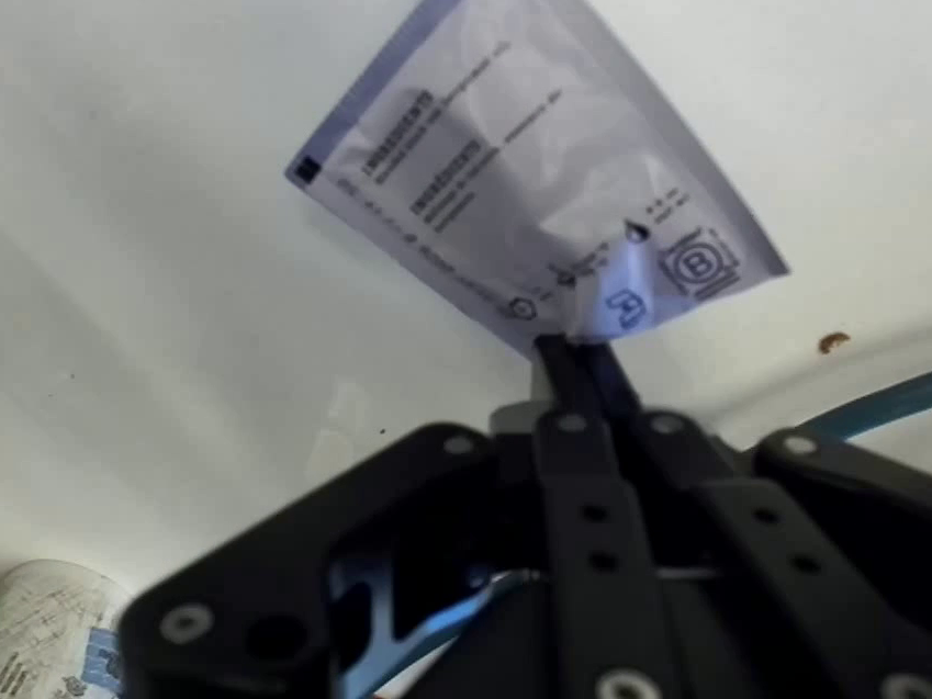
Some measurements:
* **object width the small grey sachet:** 7 centimetres
